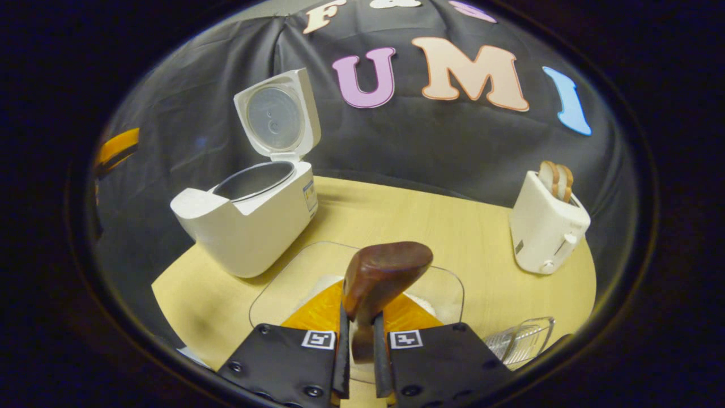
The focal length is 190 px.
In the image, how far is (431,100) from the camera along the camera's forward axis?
0.489m

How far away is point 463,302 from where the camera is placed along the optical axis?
0.230m

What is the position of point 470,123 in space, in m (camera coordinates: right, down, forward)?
(0.354, -0.315, 0.465)

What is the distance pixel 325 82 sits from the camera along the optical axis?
0.579 metres

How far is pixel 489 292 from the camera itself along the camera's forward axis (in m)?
0.233

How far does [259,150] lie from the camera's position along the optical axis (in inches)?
15.75

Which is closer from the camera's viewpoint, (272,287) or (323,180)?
(272,287)

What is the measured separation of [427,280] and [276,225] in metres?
0.287

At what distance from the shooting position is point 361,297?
0.076 metres

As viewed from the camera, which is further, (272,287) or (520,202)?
(520,202)

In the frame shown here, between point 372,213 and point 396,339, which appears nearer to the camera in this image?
point 396,339

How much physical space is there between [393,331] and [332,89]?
32.23 inches

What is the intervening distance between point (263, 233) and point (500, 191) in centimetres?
71.6

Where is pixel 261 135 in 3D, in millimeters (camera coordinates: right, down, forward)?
(-251, -205, 377)

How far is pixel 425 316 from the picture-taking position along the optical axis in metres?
0.089

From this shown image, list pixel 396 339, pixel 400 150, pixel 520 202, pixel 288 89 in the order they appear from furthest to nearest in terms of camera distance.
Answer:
1. pixel 400 150
2. pixel 520 202
3. pixel 288 89
4. pixel 396 339

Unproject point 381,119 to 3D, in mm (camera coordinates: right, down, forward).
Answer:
(71, -373, 608)

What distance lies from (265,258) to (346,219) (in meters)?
0.230

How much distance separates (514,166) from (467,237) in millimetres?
371

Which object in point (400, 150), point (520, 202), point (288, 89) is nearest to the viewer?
point (288, 89)

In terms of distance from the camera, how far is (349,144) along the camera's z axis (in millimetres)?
724

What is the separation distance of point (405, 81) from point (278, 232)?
0.647 meters

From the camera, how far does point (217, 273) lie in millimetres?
299
